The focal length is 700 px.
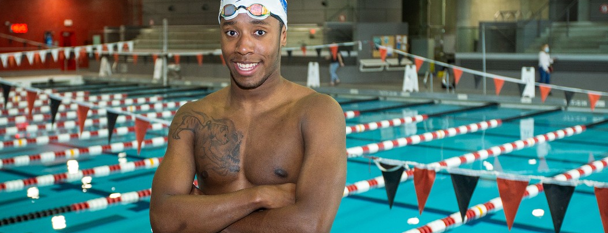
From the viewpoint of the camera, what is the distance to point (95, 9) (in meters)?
26.8

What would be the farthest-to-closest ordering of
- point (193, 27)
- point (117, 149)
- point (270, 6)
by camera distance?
point (193, 27) → point (117, 149) → point (270, 6)

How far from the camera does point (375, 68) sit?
19.4 metres

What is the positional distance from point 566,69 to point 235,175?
1491 centimetres

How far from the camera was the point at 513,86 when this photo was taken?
15.9 m

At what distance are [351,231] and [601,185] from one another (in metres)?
2.02

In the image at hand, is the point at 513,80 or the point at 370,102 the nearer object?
the point at 513,80

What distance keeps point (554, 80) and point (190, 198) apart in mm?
15127

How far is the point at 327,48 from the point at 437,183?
12.0 m

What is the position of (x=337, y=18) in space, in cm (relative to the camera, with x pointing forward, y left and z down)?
(1974, -93, -277)

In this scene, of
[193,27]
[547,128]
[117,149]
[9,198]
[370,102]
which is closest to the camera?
[9,198]

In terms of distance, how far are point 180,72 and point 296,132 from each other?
19190mm

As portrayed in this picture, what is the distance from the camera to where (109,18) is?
1078 inches

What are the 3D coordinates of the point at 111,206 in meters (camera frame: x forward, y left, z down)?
(6.09, 1.66, 0.78)

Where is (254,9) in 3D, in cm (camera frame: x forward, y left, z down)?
(157, 11, -24)

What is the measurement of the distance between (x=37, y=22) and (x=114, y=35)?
9.79ft

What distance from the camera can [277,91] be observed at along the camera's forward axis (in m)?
1.68

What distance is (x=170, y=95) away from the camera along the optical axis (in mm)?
15749

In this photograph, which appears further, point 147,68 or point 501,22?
point 147,68

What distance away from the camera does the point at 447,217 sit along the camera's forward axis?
489 centimetres

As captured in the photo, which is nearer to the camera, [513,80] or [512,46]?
[513,80]

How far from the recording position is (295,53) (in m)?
19.5

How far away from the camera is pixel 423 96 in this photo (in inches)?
571
